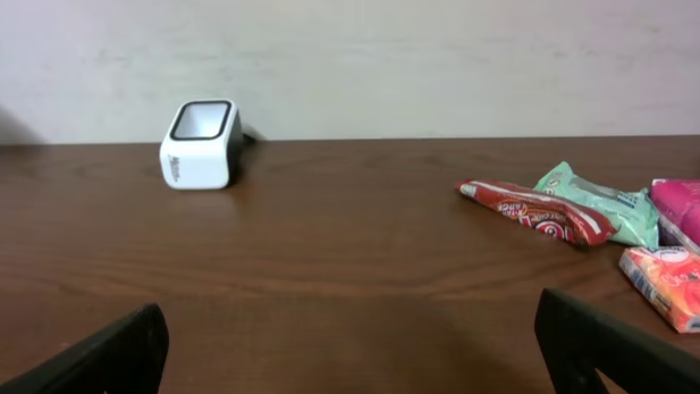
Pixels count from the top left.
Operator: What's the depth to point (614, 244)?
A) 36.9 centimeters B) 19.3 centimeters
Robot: A
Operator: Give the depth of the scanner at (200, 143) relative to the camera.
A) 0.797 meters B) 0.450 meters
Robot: B
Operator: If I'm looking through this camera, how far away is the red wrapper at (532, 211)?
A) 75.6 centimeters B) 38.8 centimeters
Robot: B
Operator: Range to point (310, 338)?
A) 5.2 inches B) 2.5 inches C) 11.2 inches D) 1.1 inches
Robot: C
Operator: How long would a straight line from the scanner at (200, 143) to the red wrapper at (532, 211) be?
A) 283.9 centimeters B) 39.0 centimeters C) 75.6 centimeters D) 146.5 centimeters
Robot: B
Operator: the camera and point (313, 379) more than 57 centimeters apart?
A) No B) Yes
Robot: A
